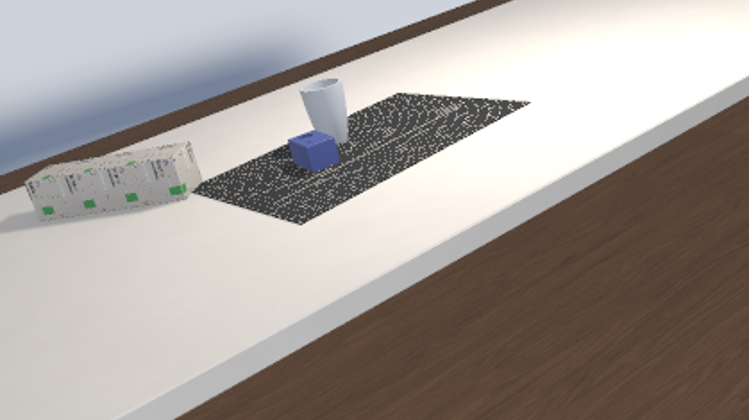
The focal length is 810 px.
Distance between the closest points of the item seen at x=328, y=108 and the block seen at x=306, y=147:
2cm
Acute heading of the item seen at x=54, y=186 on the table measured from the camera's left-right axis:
10 degrees
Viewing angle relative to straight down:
68 degrees
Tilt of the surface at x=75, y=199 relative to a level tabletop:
90 degrees
